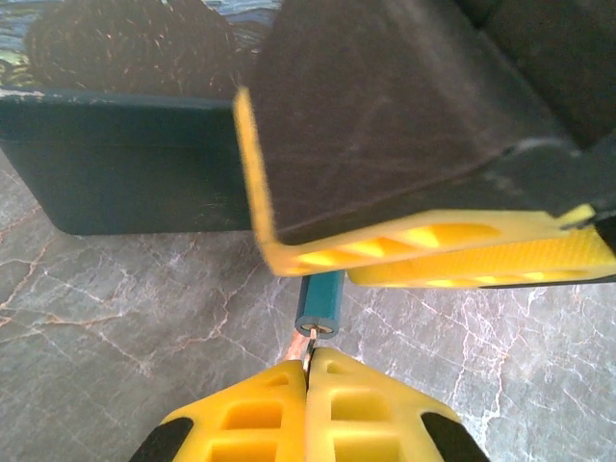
> Point to the painted tin. If something is missing from the image, reply "NOT_FOUND".
(126, 164)
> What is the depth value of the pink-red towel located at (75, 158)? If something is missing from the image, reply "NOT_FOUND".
NOT_FOUND
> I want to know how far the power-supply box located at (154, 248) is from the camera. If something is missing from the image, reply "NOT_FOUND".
NOT_FOUND
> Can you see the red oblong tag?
nope
